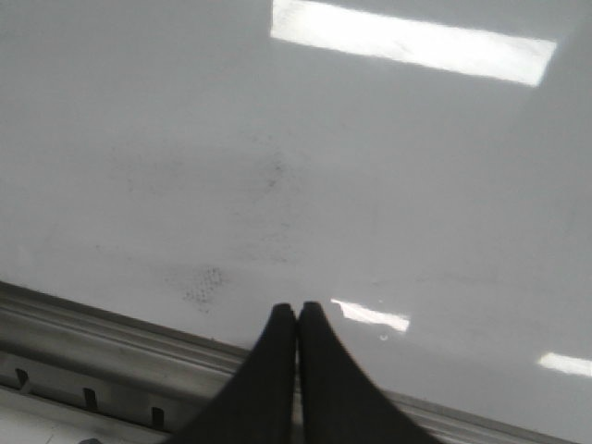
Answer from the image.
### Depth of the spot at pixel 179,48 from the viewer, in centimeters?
16.2 cm.

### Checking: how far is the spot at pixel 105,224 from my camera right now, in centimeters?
15.9 cm.

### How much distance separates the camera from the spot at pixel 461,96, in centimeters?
16.0 cm.

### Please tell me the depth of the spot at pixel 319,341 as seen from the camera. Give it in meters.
0.092 m.

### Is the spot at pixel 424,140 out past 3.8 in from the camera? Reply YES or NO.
YES.

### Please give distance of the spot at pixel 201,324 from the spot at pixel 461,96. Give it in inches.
4.7 in.

